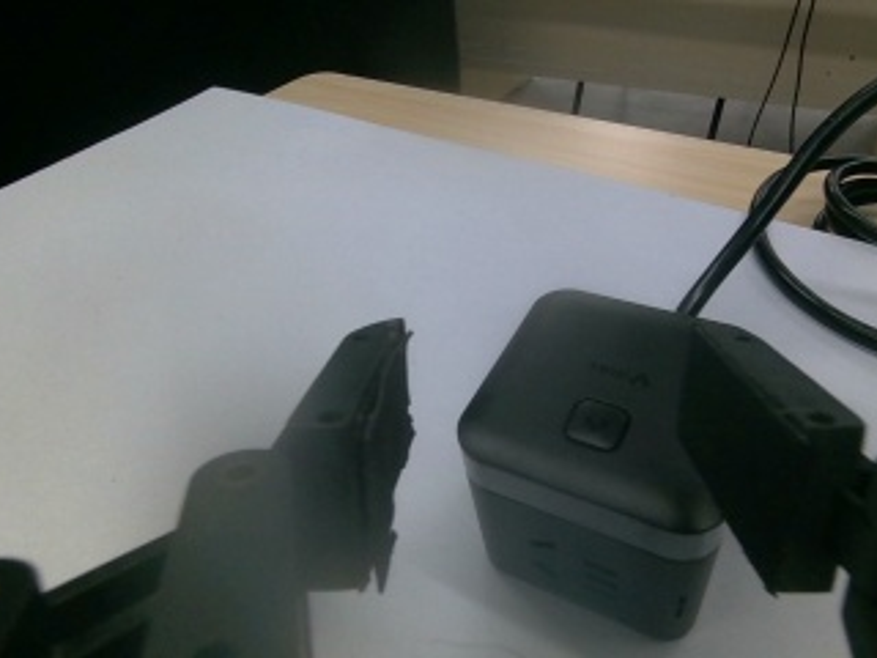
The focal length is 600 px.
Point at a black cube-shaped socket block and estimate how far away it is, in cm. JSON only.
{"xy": [590, 440], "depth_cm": 12.5}
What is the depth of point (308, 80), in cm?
53.1
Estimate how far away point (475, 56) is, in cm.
157.3
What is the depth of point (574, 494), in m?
0.12
